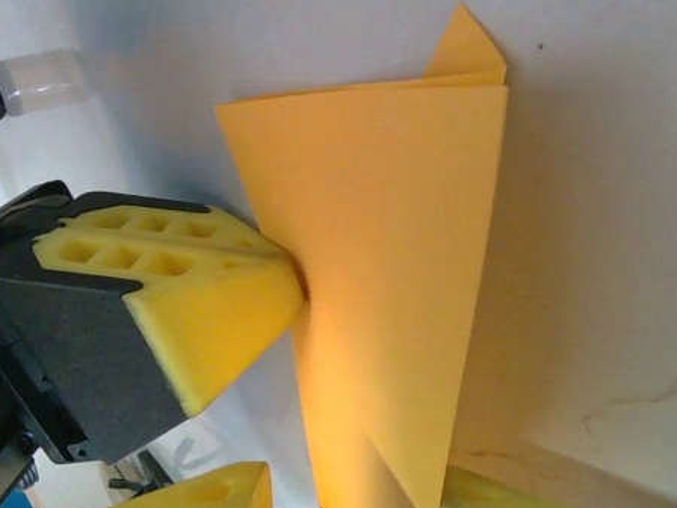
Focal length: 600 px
I need to know which of the surface at (239, 366) and the surface at (375, 315) is farther from the camera.

The surface at (239, 366)

dist the surface at (611, 27) to the surface at (410, 289), in mm?

Approx. 53 mm

What's the z-distance of the surface at (160, 316) from the camera, in mm?

Approx. 127 mm

Estimate depth: the surface at (114, 239). Use mm.

Approx. 148 mm

How far back from the lens is the surface at (611, 27), in mm?

Approx. 66 mm

camera to the surface at (334, 313) distance pls
Use mm.

Approx. 136 mm

What's the range from the camera to the surface at (410, 289), in mm?

Approx. 105 mm

Measure how far the surface at (114, 239) and the surface at (160, 316) are from each other. Use mm.

Approx. 33 mm

